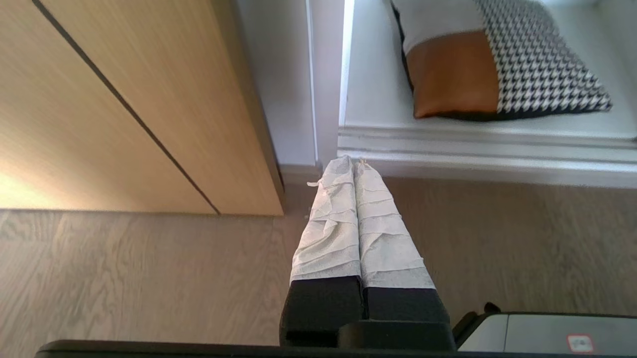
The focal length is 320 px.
Please report the distance between the lens and the wooden panel at [99, 110]. Reply in plain English. Answer: It's about 43.3 cm away.
What's the straight distance from the wooden floor at [125, 278] over to the wooden panel at [99, 110]? Reply in plain English. Answer: Roughly 48.0 cm.
Can you estimate how far the surface at [505, 336] is from the surface at [24, 268]? Reply in plain English. Answer: Approximately 104.0 cm.
Can you tell how far the surface at [143, 247] is from the camera? Reply in plain English. Answer: 78.0 cm, roughly.
quick q: the surface at [222, 112] under 90 cm from the cam? Reply YES or NO. Answer: YES
